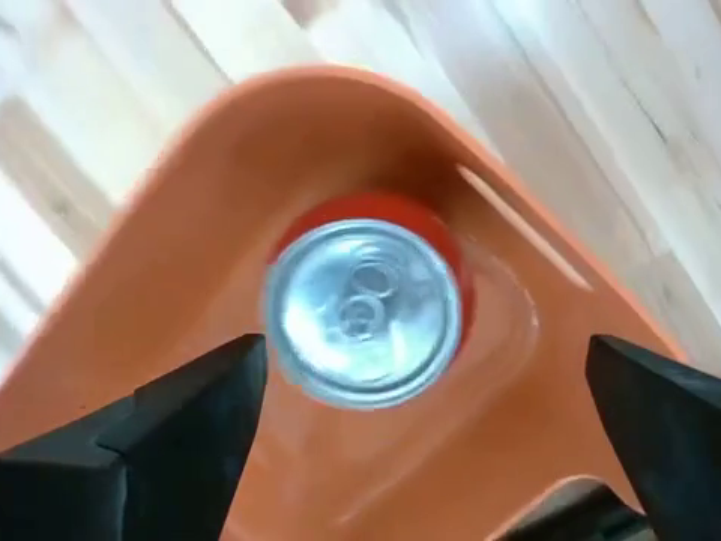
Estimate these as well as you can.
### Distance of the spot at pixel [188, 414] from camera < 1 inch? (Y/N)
N

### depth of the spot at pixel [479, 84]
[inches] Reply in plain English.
The spot at pixel [479, 84] lies at roughly 9.2 inches from the camera.

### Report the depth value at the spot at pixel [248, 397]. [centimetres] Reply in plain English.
Relative to the camera, the spot at pixel [248, 397] sits at a depth of 9.6 centimetres.

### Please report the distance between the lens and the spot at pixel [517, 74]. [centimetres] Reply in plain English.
The spot at pixel [517, 74] is at a depth of 23.0 centimetres.

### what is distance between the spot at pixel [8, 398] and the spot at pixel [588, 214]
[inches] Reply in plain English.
A string stretched from the spot at pixel [8, 398] to the spot at pixel [588, 214] would measure 10.2 inches.

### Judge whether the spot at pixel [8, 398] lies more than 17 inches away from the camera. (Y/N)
N

